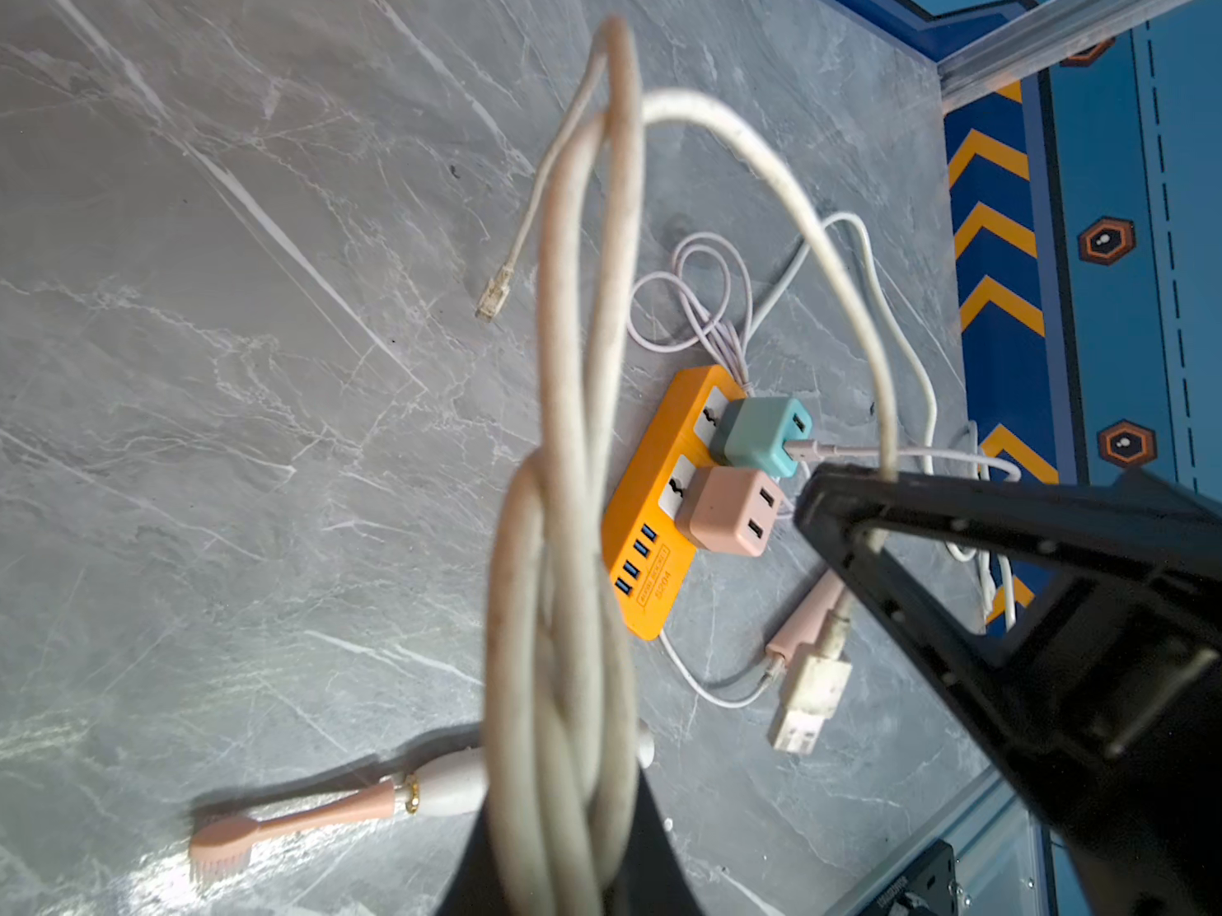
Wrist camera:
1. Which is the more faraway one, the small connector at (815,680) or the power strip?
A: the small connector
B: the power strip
B: the power strip
